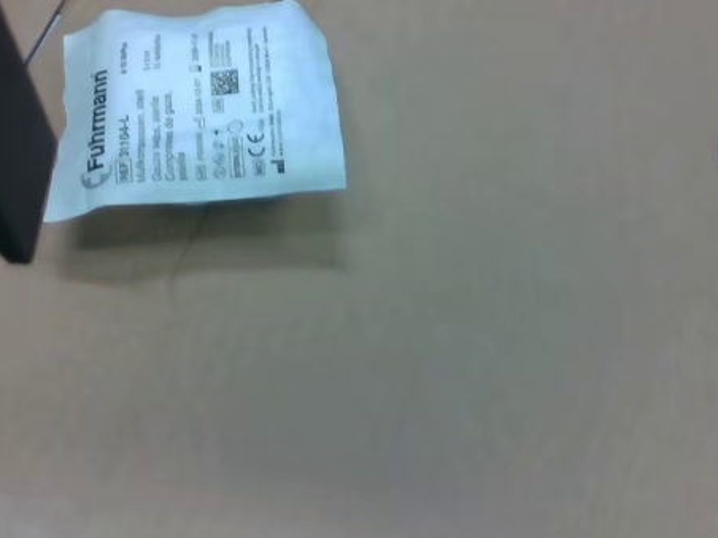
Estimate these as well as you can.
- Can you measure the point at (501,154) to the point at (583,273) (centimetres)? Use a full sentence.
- The estimated distance from the point at (583,273) to the point at (501,154) is 4.8 cm.
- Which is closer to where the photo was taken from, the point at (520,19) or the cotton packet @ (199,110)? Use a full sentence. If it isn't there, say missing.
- The nearer to the camera, of the point at (520,19) and the cotton packet @ (199,110), is the cotton packet @ (199,110).
